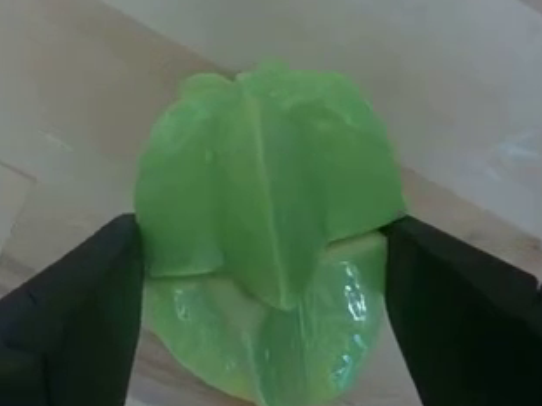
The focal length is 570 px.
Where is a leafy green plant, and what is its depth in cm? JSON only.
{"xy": [269, 190], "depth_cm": 10.3}
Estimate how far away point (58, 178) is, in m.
0.133
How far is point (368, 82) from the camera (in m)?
0.127
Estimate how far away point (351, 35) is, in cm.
12.4
